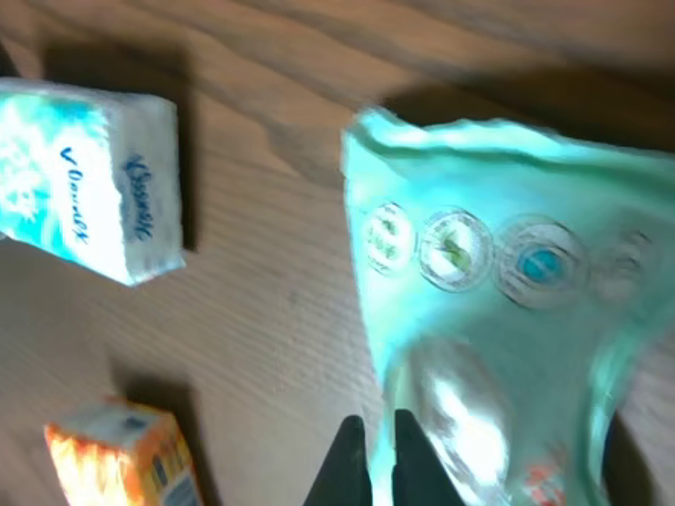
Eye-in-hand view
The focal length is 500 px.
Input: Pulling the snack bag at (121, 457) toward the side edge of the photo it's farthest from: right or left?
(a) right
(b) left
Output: (a)
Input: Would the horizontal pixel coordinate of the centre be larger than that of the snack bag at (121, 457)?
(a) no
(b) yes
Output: (b)
